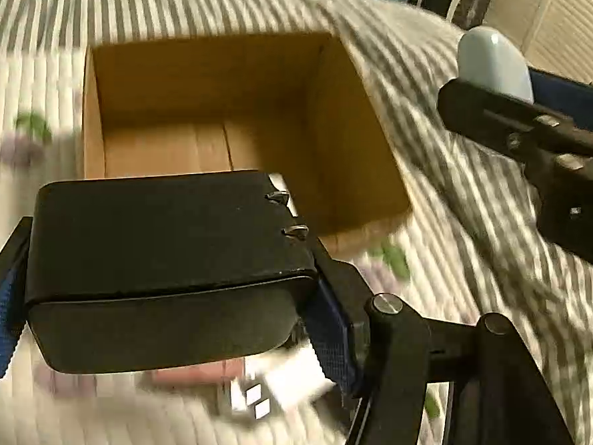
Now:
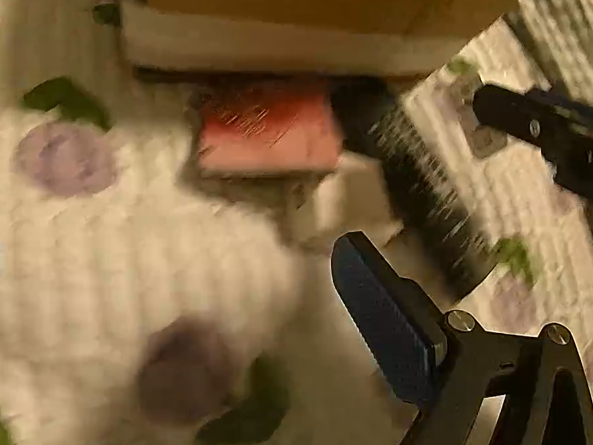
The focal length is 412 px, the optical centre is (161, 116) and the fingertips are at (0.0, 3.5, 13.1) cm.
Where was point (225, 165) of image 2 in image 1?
[169, 379]
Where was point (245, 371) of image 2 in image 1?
out of view
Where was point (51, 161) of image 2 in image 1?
[56, 380]
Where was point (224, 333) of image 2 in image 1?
out of view
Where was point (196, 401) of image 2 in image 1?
out of view
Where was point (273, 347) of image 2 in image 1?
out of view
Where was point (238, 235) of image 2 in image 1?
[181, 415]
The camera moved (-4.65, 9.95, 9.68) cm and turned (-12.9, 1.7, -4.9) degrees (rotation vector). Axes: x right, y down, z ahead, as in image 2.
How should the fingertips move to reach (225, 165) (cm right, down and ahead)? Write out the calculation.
Match in image 1: (169, 379)
Lens distortion: too large to triangulate
Depth by eye ~ 18.7 cm
Right of the camera = (x - centre x) * depth / focal length = (225 - 161) * 18.7 / 412 = 2.9 cm
Down from the camera = (y - centre y) * depth / focal length = (165 - 116) * 18.7 / 412 = 2.2 cm
From the fingertips = (right, down, depth) - fingertips = (2.9, 2.2, 18.7) - (0.0, 3.5, 13.1) = (2.9, -1.3, 5.6) cm
If I closed now, would that point be between the fingertips? no
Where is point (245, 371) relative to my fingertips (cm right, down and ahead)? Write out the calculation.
Match in image 1: out of view, so can't triangulate
Depth by eye ~ 14.5 cm
Right of the camera ~ 3.5 cm
Down from the camera ~ 10.6 cm
From the fingertips = (right, down, depth) - fingertips = (3.5, 10.6, 14.5) - (0.0, 3.5, 13.1) = (3.5, 7.1, 1.4) cm
If I closed now, would that point be between the fingertips? no
